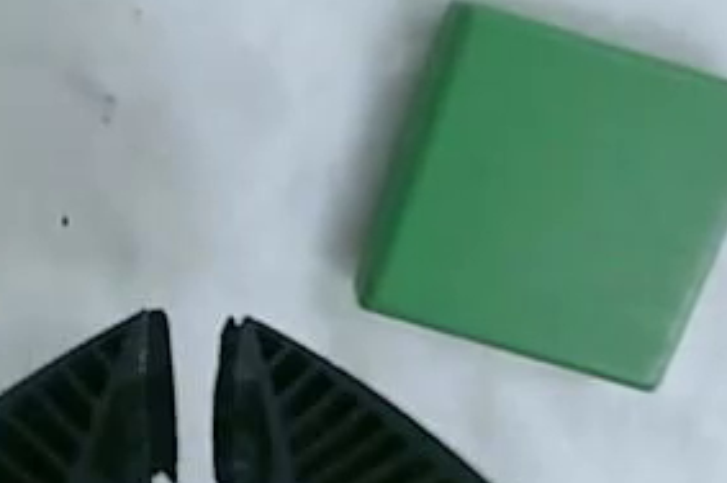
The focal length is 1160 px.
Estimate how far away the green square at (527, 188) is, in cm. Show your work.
Actual span ~ 3.7 cm
Opposite edges: (394, 147), (718, 247)
Apparent span = sqrt((718 - 394)**2 + (247 - 147)**2) = 339 px
Distance = focal length * actual span / apparent span = 1160 * 3.7 / 339 = 12.7 cm
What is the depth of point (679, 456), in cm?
14.1
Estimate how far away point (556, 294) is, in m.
0.129
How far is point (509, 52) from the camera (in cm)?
12.3
